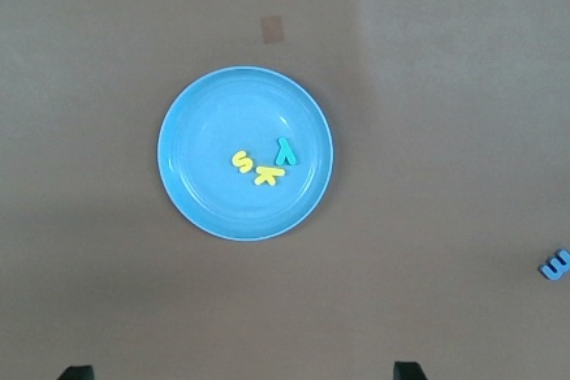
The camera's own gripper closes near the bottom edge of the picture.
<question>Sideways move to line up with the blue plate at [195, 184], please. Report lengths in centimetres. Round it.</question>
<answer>9 cm left</answer>
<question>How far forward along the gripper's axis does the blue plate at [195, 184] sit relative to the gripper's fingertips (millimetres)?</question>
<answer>Around 431 mm</answer>
